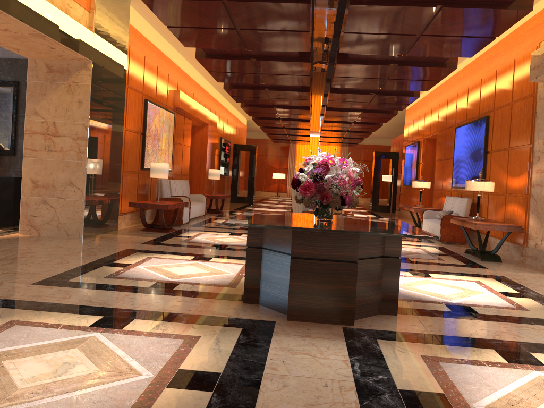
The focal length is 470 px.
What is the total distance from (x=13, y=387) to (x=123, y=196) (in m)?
6.80

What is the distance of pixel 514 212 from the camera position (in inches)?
309

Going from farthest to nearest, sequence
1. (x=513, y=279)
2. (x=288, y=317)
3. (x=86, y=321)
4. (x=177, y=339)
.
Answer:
(x=513, y=279) > (x=288, y=317) > (x=86, y=321) > (x=177, y=339)

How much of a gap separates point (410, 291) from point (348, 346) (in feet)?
6.60

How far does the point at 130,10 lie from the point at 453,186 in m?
8.00

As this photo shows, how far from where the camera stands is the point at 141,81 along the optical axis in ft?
31.0

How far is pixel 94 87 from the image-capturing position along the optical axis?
24.0ft

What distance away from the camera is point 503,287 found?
5455mm

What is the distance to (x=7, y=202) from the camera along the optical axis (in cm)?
796

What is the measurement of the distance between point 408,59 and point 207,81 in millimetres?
8401

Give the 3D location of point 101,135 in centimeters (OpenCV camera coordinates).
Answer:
(-278, -82, 768)

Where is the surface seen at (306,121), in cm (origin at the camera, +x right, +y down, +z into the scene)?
(126, -235, 1734)

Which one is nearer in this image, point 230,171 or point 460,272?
point 460,272

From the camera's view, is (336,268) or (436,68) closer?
(336,268)

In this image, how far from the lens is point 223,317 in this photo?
3.63 meters

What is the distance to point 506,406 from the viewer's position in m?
2.41

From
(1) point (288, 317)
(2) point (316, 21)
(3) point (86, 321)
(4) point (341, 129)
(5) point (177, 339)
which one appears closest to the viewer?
(5) point (177, 339)

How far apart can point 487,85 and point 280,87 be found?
4.67 metres

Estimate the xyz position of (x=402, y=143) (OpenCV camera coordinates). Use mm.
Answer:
(5940, -1913, 21438)

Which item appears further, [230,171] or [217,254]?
[230,171]

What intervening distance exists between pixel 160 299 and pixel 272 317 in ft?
3.35

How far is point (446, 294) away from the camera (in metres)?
4.92

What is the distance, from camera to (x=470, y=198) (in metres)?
10.00
